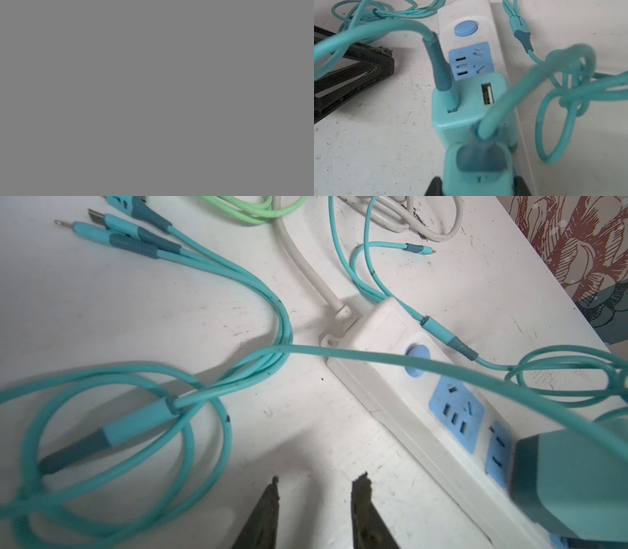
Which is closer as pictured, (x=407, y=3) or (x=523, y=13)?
(x=523, y=13)

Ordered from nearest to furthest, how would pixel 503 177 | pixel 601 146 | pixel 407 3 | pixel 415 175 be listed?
pixel 503 177, pixel 601 146, pixel 415 175, pixel 407 3

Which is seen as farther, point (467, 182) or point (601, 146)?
point (601, 146)

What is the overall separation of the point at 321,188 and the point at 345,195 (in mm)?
23

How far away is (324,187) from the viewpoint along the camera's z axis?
0.649 feet

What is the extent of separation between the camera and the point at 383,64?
19.7cm

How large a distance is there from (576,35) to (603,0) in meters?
0.049

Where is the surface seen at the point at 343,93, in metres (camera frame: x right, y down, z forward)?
(-0.096, -0.005, 0.182)

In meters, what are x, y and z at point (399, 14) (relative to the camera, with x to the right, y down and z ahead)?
(-0.080, -0.088, 0.251)

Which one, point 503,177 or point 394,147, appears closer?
point 503,177

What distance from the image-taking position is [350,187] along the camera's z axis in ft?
0.635

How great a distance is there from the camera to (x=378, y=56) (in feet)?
0.633

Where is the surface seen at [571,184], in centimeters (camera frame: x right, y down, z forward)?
(6.7, 5.1, 16.2)

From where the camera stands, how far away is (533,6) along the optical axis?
22.6 centimetres

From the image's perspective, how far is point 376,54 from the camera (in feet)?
0.632

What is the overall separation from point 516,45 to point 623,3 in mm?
108

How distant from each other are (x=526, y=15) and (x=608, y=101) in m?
0.105

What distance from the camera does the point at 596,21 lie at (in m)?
0.204

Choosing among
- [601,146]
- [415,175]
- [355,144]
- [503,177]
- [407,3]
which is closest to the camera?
[503,177]

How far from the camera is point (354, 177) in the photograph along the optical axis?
0.196 metres

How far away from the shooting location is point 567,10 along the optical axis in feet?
0.708

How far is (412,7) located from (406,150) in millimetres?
152

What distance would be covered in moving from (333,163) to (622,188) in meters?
0.214
